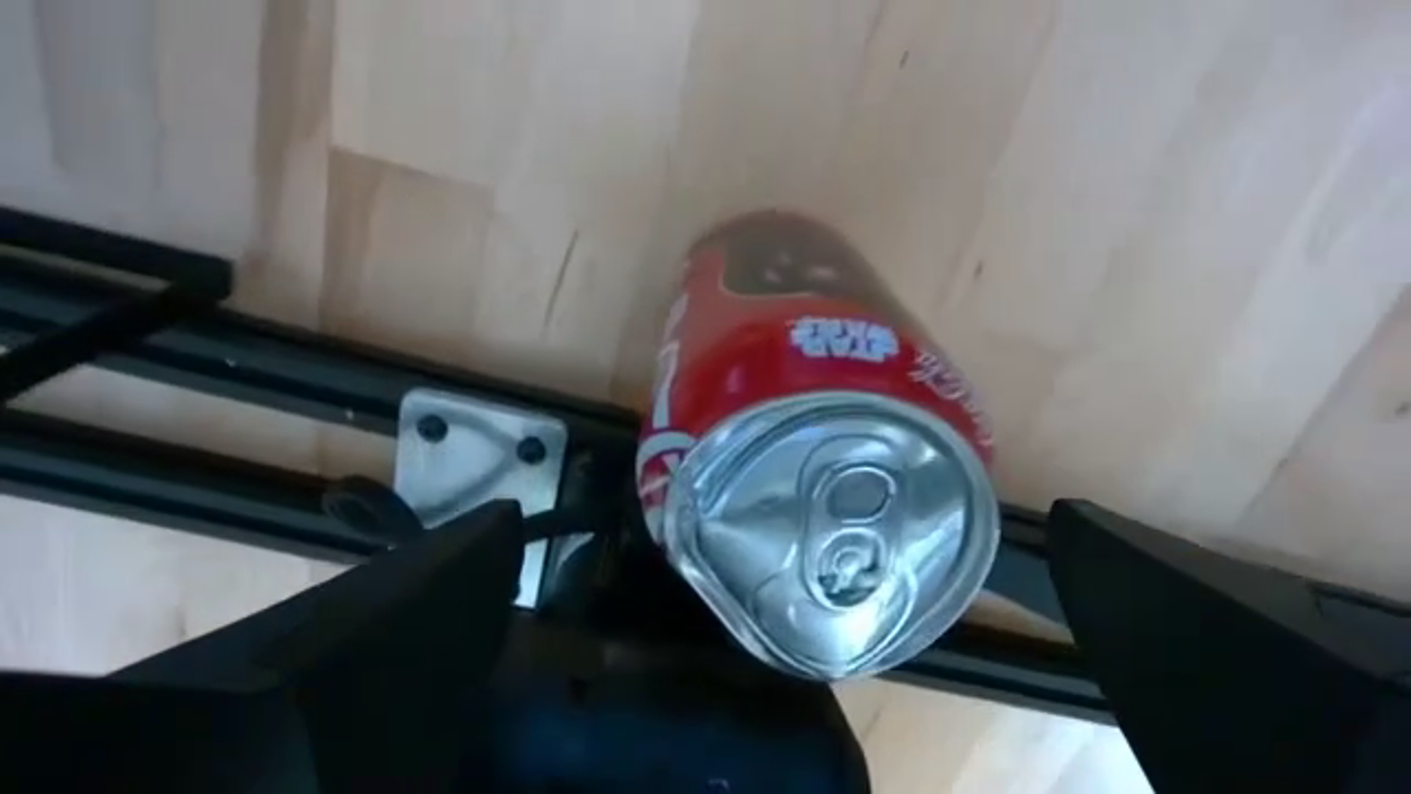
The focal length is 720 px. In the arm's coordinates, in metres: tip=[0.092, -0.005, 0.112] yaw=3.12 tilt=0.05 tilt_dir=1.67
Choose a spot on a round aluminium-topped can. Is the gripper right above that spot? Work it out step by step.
Round aluminium-topped can: pixel (816, 488)
Spot straight below the gripper: (777, 528)
Error right in the picture ≈ 0.005 m
Error up in the picture ≈ 0.009 m
Picture right, in the arm's axes = (cos(yaw), sin(yaw)) = (cos(3.12), sin(3.12)) = (-1.000, 0.022)
Picture up, in the arm's axes = (-sin(yaw), cos(yaw)) = (-0.022, -1.000)
Move = error right * picture right + error up * picture up = 0.005 * (-1.000, 0.022) + 0.009 * (-0.022, -1.000) = (-0.005, -0.009) m
Target = tip + move = (0.092, -0.005) + (-0.005, -0.009) = (0.087, -0.014) m
Distance to move = sqrt((-0.005)^2 + (-0.009)^2) = 0.010 m
Lined up (within 0.02 m)? 0.010 < 0.02, so yes
